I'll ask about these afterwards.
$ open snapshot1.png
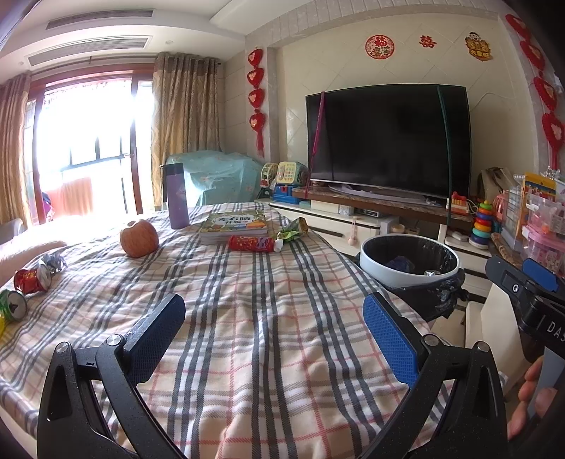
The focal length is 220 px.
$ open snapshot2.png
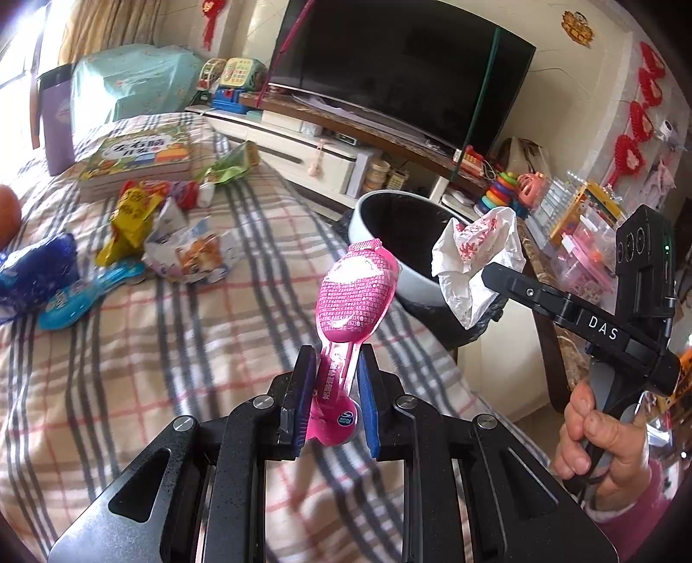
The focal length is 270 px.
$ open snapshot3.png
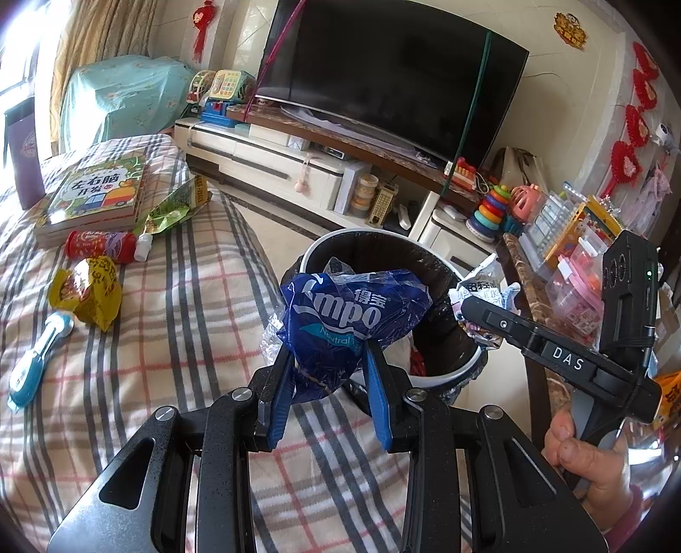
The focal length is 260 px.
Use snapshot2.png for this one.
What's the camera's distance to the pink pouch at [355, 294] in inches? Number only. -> 4.7
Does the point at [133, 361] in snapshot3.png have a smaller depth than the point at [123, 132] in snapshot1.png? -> yes
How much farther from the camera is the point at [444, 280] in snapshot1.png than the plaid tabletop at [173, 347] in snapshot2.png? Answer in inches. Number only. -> 3.7
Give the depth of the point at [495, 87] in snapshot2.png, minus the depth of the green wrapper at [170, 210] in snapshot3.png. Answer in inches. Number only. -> 18.9
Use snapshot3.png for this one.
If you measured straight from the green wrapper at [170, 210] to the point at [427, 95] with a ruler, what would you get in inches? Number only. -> 43.4
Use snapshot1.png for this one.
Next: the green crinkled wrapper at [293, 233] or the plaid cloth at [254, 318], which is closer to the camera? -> plaid cloth
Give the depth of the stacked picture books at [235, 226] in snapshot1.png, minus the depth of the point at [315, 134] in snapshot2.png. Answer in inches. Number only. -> -23.6
